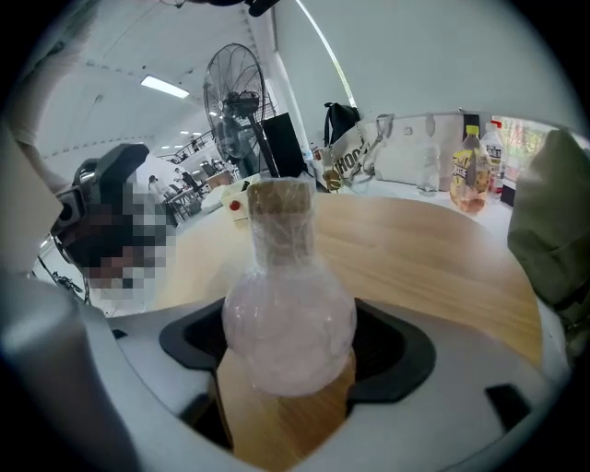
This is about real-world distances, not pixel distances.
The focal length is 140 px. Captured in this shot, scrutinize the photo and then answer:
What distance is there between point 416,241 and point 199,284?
353 millimetres

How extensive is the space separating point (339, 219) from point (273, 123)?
1.81m

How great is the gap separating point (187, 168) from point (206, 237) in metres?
5.17

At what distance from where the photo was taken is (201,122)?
3102mm

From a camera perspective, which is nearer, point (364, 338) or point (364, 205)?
point (364, 338)

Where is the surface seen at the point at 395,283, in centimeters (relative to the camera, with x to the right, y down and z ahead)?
(10.2, 5.3, 11.9)

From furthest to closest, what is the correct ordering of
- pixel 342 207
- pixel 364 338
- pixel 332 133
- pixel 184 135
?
pixel 184 135, pixel 332 133, pixel 342 207, pixel 364 338

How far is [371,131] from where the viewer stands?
449mm

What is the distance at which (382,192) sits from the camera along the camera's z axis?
0.48 metres

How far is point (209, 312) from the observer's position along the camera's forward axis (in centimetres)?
7.0

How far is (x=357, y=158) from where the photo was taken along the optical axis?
66.3 centimetres

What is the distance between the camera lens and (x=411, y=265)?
0.417 ft

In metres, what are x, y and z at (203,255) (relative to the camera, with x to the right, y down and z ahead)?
(-0.227, 0.060, 0.311)

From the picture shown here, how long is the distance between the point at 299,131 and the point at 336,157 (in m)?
2.27

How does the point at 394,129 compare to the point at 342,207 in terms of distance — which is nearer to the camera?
the point at 342,207

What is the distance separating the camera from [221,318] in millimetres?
77

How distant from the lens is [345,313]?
0.07 meters
